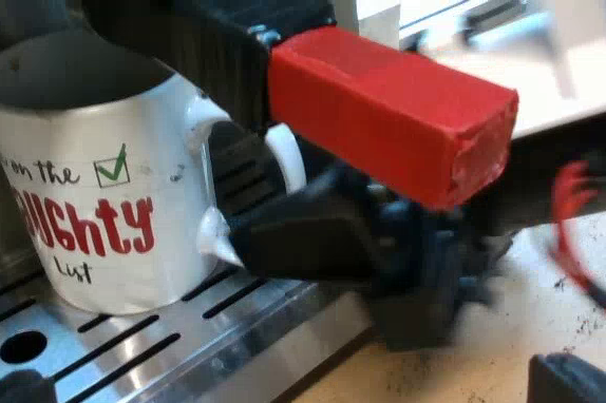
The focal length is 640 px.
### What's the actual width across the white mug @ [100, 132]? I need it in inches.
3.2 inches.

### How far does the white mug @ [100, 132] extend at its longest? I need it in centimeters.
11.7 centimeters.

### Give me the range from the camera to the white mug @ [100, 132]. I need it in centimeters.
21.7 centimeters.

